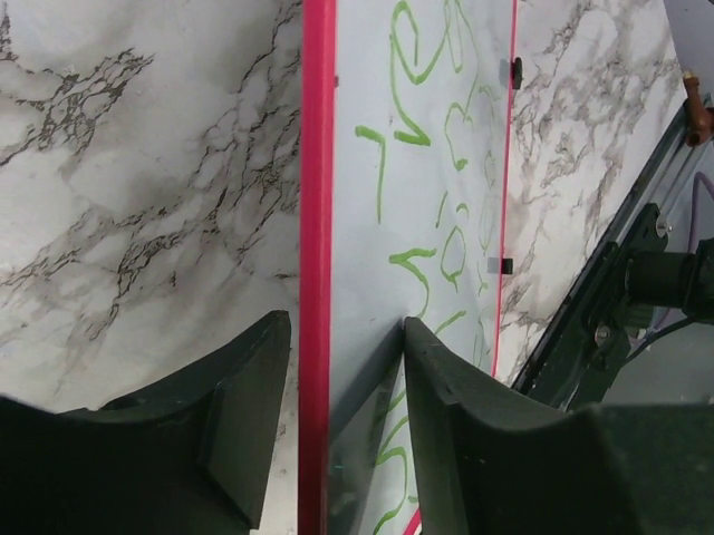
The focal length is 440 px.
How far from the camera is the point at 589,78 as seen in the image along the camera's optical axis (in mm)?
446

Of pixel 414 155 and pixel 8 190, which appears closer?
pixel 414 155

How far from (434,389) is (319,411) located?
30mm

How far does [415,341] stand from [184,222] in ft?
0.552

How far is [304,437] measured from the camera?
10.4 cm

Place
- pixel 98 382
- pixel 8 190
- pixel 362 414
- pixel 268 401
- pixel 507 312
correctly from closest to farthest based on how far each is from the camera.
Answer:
pixel 268 401 → pixel 362 414 → pixel 8 190 → pixel 98 382 → pixel 507 312

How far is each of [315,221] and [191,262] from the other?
163mm

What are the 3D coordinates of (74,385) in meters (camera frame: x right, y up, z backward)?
(-0.140, -0.055, -0.212)

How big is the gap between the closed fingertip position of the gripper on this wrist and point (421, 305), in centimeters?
3.3

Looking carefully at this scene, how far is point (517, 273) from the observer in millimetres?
403

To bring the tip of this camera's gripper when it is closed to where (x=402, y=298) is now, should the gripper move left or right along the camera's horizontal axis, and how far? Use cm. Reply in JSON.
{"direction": "right", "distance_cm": 2.0}

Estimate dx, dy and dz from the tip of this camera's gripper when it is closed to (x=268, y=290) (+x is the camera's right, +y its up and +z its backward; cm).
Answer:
(-4.9, 0.8, -11.7)

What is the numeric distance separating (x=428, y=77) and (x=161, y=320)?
0.179m

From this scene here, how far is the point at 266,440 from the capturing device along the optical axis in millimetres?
96

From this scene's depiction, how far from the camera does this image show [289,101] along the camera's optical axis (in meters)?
0.264

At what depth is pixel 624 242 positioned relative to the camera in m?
0.515

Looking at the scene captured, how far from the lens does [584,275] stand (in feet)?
1.545

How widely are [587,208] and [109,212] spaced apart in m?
0.445

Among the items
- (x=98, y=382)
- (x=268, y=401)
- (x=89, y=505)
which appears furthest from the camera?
(x=98, y=382)

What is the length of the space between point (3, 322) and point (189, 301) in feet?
0.265

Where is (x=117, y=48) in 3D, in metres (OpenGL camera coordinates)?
(-0.118, 0.110, -0.211)

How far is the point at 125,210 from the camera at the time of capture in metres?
0.219

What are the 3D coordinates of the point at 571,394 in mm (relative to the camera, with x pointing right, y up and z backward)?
(230, -132, -471)

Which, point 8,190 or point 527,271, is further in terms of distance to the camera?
point 527,271

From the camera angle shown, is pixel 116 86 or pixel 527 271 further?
pixel 527 271

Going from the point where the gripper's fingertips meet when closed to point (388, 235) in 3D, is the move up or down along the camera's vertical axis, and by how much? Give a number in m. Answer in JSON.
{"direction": "up", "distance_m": 0.030}

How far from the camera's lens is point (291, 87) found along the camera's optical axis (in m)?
0.264
